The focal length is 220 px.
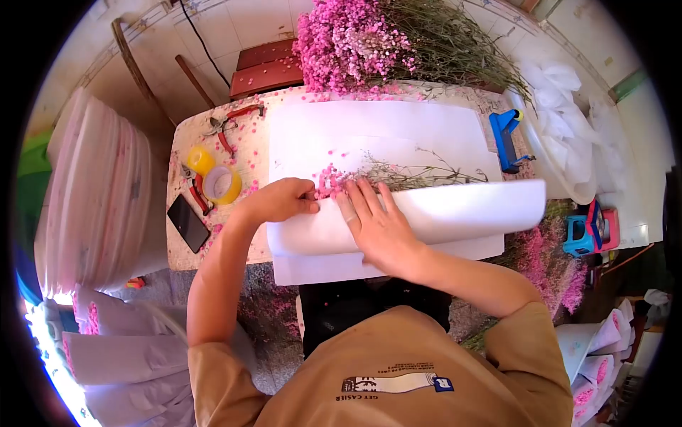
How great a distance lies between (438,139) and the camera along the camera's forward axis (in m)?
0.514

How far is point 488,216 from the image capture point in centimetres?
31.3

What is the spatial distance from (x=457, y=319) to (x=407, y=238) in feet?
3.726

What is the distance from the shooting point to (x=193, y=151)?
432mm

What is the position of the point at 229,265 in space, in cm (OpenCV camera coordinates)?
(-16.5, 6.0, 26.7)

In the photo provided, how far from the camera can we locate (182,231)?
2.366 ft

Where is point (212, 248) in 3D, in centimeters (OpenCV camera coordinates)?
(-19.6, 3.8, 27.1)

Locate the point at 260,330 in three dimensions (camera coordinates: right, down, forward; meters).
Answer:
(-0.480, 0.589, 1.017)

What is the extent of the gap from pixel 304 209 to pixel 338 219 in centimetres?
6.0

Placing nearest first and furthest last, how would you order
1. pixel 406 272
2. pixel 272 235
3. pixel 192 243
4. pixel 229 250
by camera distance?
pixel 229 250
pixel 406 272
pixel 272 235
pixel 192 243

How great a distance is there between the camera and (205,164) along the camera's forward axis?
0.446 metres

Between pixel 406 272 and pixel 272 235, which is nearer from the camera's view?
pixel 406 272

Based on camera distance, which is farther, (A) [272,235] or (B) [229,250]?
(A) [272,235]

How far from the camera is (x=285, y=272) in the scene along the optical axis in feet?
1.489

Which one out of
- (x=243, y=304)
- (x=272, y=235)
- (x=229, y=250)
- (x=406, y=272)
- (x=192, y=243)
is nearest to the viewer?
(x=229, y=250)

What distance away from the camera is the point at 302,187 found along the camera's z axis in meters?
0.352

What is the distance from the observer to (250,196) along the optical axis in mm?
299

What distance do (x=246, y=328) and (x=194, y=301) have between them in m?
0.967

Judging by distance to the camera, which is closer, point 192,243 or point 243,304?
point 192,243

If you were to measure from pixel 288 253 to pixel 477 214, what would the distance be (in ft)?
1.090

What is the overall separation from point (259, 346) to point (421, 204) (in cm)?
116.6

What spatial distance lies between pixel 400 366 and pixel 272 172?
18.51 inches

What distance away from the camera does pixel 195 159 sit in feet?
1.407
